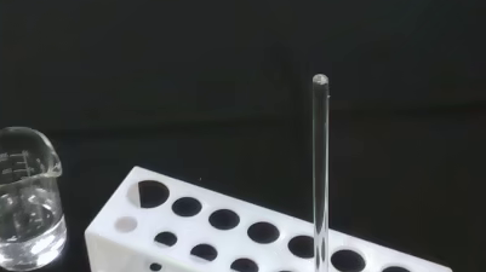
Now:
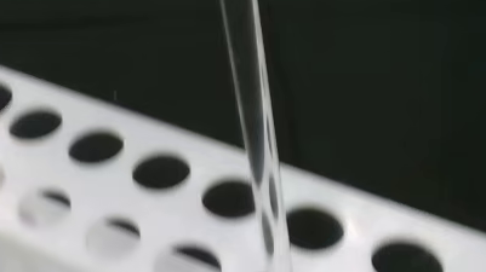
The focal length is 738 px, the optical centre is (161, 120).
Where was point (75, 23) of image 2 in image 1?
[165, 126]
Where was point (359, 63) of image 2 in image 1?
[358, 153]
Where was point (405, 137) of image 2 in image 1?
[391, 203]
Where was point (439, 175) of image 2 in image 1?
[413, 228]
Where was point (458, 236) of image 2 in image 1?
[423, 263]
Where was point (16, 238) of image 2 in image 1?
[193, 269]
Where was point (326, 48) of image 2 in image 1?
[336, 143]
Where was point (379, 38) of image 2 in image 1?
[371, 135]
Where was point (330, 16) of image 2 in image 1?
[337, 120]
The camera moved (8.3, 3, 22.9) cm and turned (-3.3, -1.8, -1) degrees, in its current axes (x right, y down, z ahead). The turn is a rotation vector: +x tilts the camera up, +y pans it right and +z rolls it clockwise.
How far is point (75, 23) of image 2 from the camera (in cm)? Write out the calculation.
In image 1: (165, 126)
Lens distortion: small
With the camera's turn undone = (165, 126) rotated by (3.3, 1.8, 1) degrees = (188, 84)
Parallax in x = 188 - 75 = 113 px
Pixels from centre = 188 - 161 = 27 px
Depth = (focal length * move right - pixels from centre * move ahead) / parallax = (738 * 8.3 - 27 * 22.9) / 113 = (6125.4 - 618.3) / 113 = 5507.1 / 113 = 48.7 cm
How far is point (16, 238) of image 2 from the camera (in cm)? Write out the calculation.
In image 1: (193, 269)
Lens distortion: small
With the camera's turn undone = (193, 269) rotated by (3.3, 1.8, 1) degrees = (214, 226)
Parallax in x = 214 - 16 = 198 px
Pixels from centre = 214 - 161 = 53 px
Depth = (focal length * move right - pixels from centre * move ahead) / parallax = (738 * 8.3 - 53 * 22.9) / 198 = (6125.4 - 1213.7) / 198 = 4911.7 / 198 = 24.8 cm
